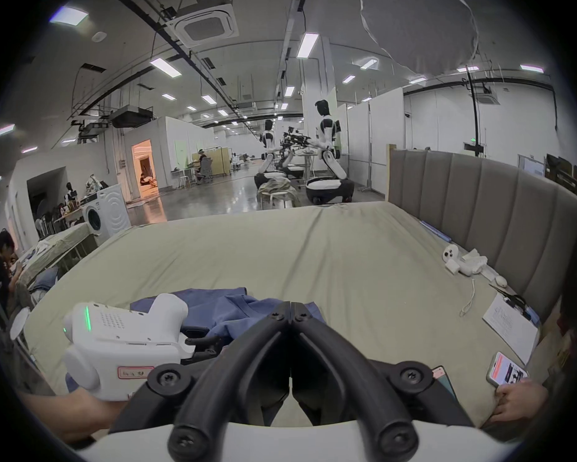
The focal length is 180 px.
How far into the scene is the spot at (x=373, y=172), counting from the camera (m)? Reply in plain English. In camera coordinates, the spot at (x=373, y=172) has a depth of 2.98 meters.
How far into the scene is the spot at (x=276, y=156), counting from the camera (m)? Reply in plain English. In camera coordinates, the spot at (x=276, y=156) has a depth of 4.02 meters.
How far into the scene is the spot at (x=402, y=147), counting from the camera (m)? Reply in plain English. In camera coordinates, the spot at (x=402, y=147) has a depth of 1.99 meters.
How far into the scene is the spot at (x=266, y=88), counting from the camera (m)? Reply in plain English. In camera coordinates, the spot at (x=266, y=88) has a depth of 6.60 meters.
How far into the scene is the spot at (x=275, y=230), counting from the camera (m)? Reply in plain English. In camera coordinates, the spot at (x=275, y=230) has a depth of 0.75 meters.
